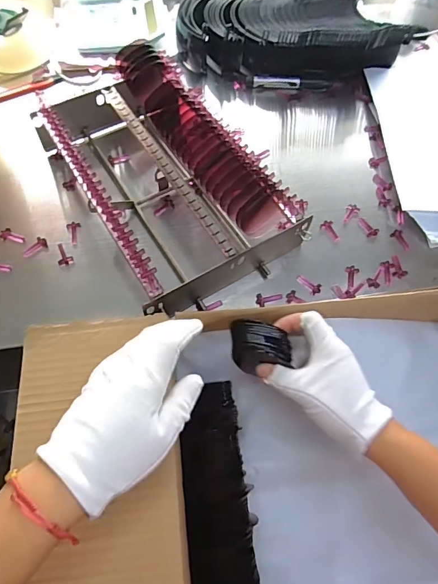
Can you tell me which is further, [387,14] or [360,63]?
[387,14]

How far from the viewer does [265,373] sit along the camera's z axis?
1.218 ft

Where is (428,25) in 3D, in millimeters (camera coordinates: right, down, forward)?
(389, -496, 742)

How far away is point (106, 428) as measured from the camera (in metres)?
0.260

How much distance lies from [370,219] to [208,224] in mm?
220

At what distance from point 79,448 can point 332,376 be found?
8.14 inches

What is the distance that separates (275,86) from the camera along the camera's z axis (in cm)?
62.8

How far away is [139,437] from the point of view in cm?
26.3

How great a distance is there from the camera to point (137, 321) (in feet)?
1.304

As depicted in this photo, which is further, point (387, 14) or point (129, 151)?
point (387, 14)

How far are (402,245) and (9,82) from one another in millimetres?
628

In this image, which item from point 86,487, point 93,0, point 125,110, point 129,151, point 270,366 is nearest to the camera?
point 86,487

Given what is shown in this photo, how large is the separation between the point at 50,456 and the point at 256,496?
217 millimetres

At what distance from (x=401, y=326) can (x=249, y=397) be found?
195mm

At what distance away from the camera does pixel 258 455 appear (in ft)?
1.339

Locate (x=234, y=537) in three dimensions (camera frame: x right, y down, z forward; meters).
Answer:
(0.013, 0.205, 0.348)

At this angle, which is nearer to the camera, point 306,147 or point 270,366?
point 270,366

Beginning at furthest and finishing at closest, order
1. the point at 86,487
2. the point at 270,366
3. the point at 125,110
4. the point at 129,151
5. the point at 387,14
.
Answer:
the point at 387,14 > the point at 129,151 > the point at 125,110 > the point at 270,366 > the point at 86,487

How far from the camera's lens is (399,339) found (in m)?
0.461

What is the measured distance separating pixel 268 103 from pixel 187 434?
0.556 m

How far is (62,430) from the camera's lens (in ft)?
0.919

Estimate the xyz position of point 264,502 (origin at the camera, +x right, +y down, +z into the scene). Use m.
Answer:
(0.043, 0.199, 0.393)

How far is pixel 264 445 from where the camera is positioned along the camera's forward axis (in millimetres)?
410
